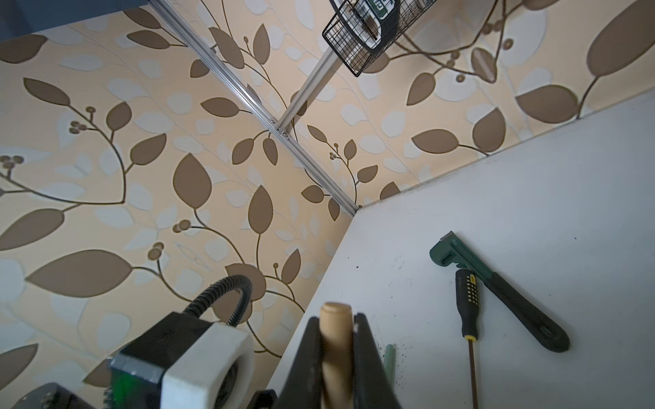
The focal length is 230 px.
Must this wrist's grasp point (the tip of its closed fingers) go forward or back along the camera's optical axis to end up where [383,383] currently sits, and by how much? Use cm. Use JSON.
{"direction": "back", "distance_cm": 3.3}

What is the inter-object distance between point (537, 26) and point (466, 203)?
0.31 metres

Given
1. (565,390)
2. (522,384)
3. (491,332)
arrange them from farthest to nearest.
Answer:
(491,332), (522,384), (565,390)

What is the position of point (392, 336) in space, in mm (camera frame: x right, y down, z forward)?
(97, 224, 397)

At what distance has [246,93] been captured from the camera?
796 mm

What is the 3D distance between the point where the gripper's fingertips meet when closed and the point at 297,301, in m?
0.71

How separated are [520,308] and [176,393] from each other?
34.2 centimetres

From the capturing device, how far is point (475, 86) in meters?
0.48

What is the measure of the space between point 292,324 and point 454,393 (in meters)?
0.53

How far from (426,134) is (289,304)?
24.34 inches

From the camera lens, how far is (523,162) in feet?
1.46

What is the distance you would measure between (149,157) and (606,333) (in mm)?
882

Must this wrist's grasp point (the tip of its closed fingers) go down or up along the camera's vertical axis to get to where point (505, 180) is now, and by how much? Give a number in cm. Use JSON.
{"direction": "up", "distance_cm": 8.3}

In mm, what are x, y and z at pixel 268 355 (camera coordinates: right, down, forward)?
(-192, 418, 652)

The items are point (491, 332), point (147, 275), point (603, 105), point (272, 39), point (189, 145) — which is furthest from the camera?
point (189, 145)

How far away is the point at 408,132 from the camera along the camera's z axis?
2.041ft

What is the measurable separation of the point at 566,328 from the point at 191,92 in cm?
95.6

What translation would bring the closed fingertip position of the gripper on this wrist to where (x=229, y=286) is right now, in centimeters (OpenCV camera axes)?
(-7.6, 0.9, 7.2)

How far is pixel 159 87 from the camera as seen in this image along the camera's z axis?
67.0 centimetres

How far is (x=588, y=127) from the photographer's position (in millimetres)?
389

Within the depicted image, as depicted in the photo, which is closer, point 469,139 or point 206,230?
point 469,139

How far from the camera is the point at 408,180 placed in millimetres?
726

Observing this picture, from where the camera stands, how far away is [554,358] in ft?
0.78

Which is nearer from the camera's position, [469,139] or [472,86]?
[472,86]

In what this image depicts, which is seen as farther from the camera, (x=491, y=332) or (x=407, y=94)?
(x=407, y=94)

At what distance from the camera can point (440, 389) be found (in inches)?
11.52

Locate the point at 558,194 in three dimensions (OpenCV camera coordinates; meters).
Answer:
(0.340, -0.006, 0.350)
